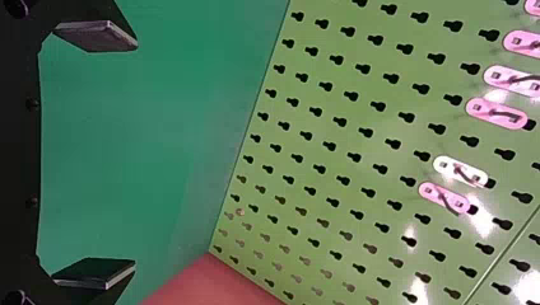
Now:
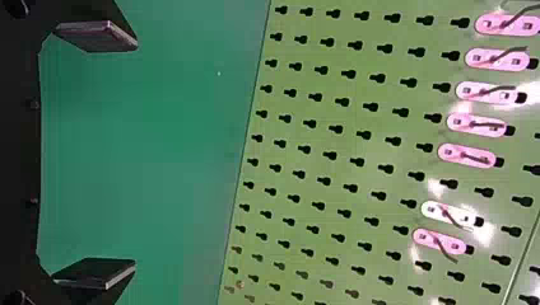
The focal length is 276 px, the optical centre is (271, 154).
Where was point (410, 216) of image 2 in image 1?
[421, 169]
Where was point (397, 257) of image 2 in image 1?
[398, 207]
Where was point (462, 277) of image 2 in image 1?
[459, 235]
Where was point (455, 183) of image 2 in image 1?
[475, 142]
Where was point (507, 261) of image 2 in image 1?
[508, 225]
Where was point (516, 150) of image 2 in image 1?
out of view
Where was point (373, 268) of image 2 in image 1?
[372, 215]
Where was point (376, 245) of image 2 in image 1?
[379, 193]
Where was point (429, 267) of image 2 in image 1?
[428, 221]
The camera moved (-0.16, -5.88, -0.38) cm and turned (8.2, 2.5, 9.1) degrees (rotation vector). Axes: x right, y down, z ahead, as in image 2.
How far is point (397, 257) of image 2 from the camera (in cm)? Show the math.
Match in image 1: (398, 207)
Lens distortion: small
With the camera's turn undone = (398, 207) rotated by (-8.2, -2.5, -9.1) degrees = (398, 227)
Shift in y = 227 - 257 = -30 px
Pixels from centre = 227 - 154 = 73 px
Depth = (focal length × move down - pixels from centre × move ahead) / shift = (276 × (-5.88) - 73 × (-0.38)) / (-30) = (-1622.88 - (-27.74)) / (-30) = -1595.14 / (-30) = 53.2 cm
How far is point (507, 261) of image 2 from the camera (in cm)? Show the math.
Match in image 1: (508, 225)
Lens distortion: small
With the camera's turn undone = (508, 225) rotated by (-8.2, -2.5, -9.1) degrees = (507, 227)
Shift in y = 227 - 261 = -34 px
Pixels from centre = 227 - 154 = 73 px
Depth = (focal length × move down - pixels from centre × move ahead) / shift = (276 × (-5.88) - 73 × (-0.38)) / (-34) = (-1622.88 - (-27.74)) / (-34) = -1595.14 / (-34) = 46.9 cm
